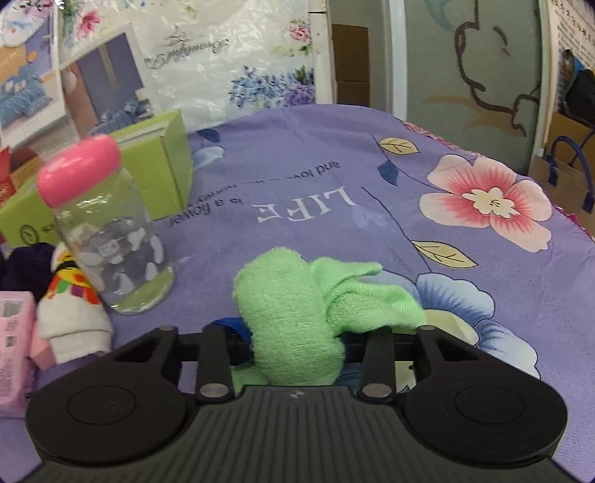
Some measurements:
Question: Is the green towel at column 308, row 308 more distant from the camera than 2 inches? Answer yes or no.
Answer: Yes

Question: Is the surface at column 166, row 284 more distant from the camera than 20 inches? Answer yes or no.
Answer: No

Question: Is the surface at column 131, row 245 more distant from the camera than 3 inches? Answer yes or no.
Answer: Yes

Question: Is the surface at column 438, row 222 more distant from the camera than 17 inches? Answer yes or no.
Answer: No

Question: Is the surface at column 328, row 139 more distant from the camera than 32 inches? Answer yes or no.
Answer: No

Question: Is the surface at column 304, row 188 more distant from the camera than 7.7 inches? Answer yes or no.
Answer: Yes

